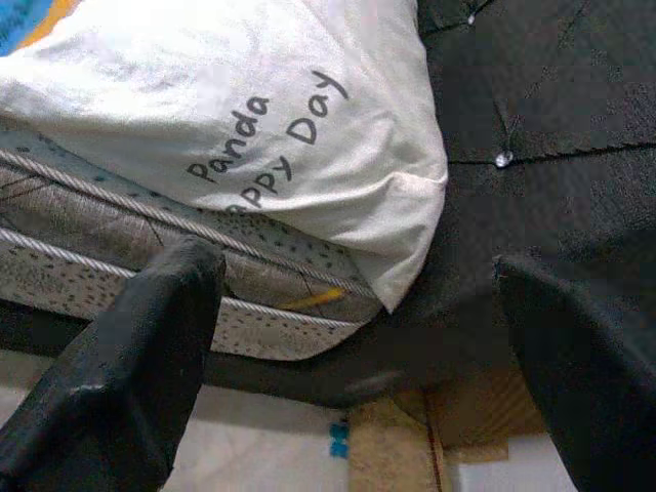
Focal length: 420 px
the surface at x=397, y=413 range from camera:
82.2 cm
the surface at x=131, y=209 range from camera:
34.0 cm
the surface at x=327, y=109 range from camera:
32.6 cm
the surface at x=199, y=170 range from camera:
32.2 cm
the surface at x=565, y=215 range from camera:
35.4 cm
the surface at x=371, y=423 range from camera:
81.3 cm
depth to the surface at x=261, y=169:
32.3 cm
